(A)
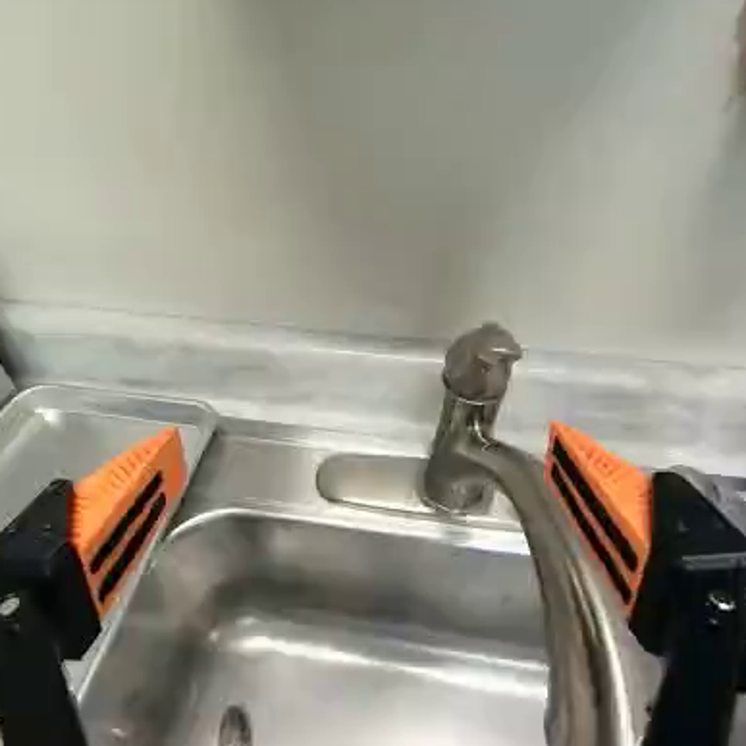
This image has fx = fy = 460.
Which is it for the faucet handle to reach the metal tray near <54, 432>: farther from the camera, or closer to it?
farther
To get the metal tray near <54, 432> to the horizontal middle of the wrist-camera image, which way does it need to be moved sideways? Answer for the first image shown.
right
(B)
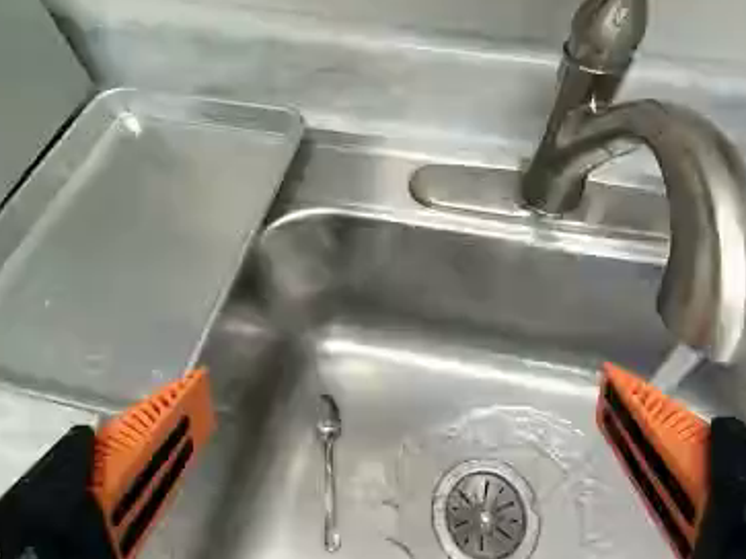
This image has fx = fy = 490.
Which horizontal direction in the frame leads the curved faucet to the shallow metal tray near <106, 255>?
left
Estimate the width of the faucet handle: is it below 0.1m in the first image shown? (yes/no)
yes
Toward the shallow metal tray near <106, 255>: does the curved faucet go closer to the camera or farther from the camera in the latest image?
farther
